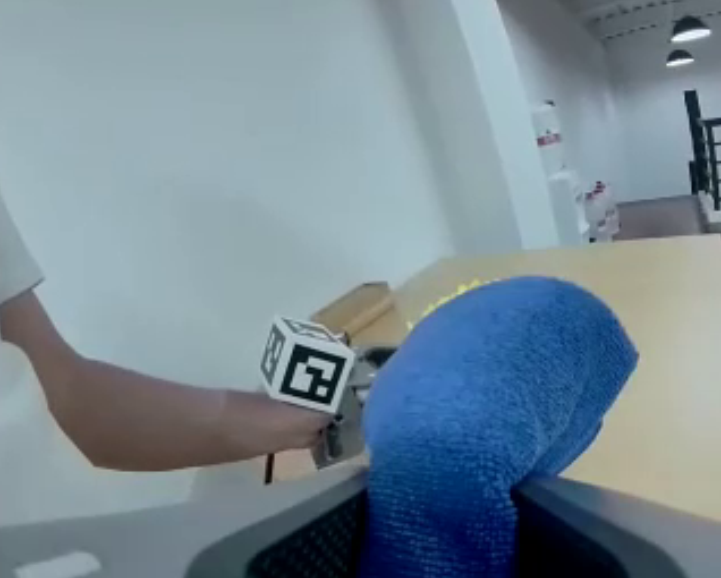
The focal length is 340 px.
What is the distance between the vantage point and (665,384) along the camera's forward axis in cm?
34.2

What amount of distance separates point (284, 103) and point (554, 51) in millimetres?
3237

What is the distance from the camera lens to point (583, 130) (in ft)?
9.874

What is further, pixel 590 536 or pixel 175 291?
pixel 175 291

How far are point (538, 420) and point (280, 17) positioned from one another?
1268 mm

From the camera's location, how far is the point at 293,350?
32.1 cm

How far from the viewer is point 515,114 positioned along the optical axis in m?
1.434

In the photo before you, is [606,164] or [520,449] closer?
[520,449]

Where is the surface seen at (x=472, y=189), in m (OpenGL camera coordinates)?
(0.488, 0.454, -1.444)

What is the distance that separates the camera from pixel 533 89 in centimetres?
228.9

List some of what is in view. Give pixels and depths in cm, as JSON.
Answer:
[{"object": "cloth", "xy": [461, 479], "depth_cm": 7.6}]

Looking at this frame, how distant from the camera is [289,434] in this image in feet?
1.187

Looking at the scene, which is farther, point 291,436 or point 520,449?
point 291,436

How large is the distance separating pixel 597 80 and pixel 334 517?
5.516 metres

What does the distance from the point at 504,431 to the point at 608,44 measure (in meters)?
5.959

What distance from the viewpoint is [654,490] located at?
23.5cm

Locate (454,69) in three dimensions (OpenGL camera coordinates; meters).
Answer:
(0.353, 0.924, -1.256)

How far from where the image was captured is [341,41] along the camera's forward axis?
1.089 meters
